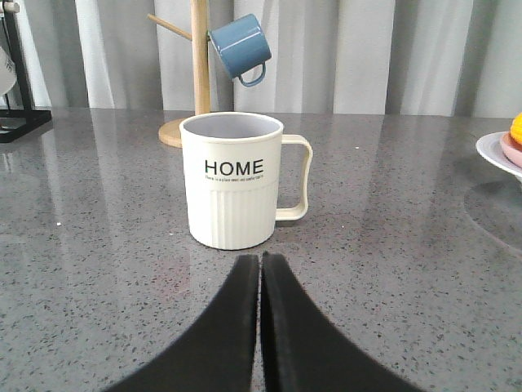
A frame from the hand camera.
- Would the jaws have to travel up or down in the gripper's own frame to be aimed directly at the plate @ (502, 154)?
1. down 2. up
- 1
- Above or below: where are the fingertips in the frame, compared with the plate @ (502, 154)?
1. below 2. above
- 1
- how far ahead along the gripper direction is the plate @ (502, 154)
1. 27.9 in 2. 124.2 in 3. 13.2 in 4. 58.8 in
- 3
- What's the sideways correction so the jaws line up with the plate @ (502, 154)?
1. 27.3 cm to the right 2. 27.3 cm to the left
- 1
